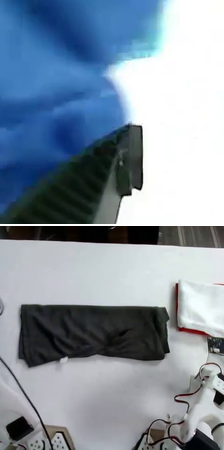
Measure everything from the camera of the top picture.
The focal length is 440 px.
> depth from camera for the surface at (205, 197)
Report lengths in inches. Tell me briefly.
The surface at (205, 197) appears at a camera distance of 7 inches.
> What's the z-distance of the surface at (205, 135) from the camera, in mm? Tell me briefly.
The surface at (205, 135) appears at a camera distance of 171 millimeters.
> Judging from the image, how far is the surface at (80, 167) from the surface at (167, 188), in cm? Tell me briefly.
The real-world distance between the surface at (80, 167) and the surface at (167, 188) is approximately 8 centimeters.
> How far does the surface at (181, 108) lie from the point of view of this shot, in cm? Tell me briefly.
The estimated depth of the surface at (181, 108) from the camera is 17 centimeters.
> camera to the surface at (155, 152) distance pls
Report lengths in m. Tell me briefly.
Relative to the camera, the surface at (155, 152) sits at a depth of 0.18 meters.
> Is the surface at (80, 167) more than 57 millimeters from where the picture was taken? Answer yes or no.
Yes.
